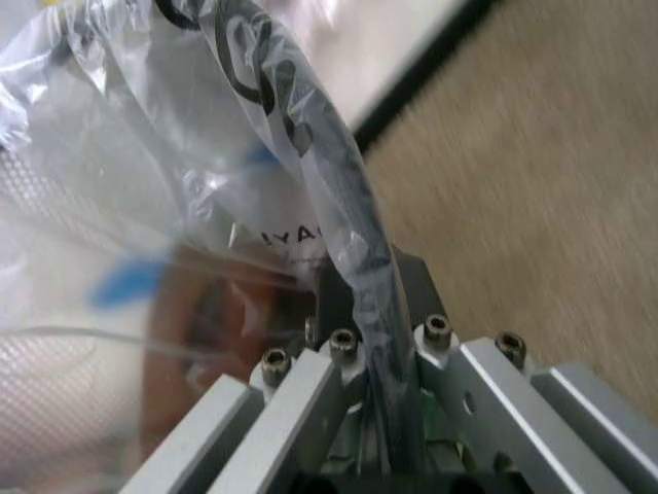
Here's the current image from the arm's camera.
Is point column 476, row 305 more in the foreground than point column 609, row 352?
nope
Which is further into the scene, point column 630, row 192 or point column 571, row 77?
Point column 571, row 77 is further away.
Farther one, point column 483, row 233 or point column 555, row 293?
The farther one is point column 483, row 233.
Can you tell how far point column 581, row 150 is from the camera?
Estimated at 34.7 cm.
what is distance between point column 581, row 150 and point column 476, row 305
Roughly 16.1 cm in a straight line.
